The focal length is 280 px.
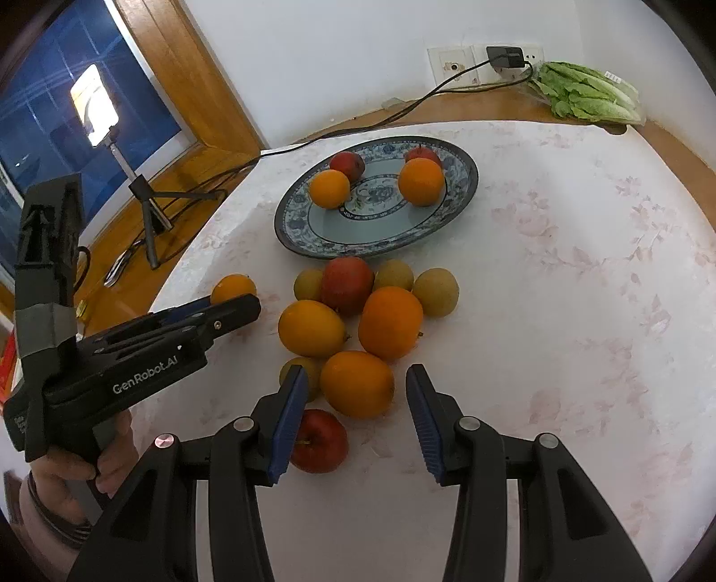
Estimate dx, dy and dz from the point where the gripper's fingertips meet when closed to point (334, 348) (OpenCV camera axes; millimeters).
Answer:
(-14, -12, 13)

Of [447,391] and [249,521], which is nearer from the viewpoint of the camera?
[249,521]

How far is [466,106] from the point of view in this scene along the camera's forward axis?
31.8cm

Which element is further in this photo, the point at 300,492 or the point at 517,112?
the point at 517,112

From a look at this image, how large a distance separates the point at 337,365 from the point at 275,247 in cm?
15.2

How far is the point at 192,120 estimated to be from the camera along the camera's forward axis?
33.0cm

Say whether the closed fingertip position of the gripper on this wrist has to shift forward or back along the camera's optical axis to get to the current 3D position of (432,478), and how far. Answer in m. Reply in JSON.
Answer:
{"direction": "back", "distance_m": 0.027}

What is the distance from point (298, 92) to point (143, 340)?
0.449 m

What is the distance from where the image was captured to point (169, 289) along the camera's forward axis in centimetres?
26.6

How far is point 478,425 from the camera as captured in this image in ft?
0.240

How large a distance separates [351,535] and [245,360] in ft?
0.422

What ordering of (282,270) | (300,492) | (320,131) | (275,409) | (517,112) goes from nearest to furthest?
(275,409) < (300,492) < (282,270) < (517,112) < (320,131)

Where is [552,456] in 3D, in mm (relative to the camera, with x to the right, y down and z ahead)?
(56, 45, 55)

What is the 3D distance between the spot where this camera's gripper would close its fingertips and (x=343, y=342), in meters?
0.024

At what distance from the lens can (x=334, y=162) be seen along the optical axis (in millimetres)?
233

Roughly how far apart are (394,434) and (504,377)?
0.197 feet

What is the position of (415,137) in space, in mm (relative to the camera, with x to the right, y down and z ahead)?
(58, -166, 241)

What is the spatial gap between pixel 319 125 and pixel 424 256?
1.270 feet

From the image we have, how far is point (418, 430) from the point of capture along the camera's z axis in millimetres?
91

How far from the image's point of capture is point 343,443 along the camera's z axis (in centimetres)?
10.7

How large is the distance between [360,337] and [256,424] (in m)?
0.069

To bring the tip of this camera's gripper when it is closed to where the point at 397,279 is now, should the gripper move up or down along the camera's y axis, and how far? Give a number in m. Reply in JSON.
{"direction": "up", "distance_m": 0.048}

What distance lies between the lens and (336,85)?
0.361 metres

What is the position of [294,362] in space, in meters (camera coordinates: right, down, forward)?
(-0.034, 0.032, 0.139)

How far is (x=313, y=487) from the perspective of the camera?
115 mm

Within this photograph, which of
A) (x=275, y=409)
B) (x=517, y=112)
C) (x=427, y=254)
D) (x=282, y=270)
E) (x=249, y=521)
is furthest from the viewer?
(x=517, y=112)

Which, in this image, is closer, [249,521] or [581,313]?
[249,521]
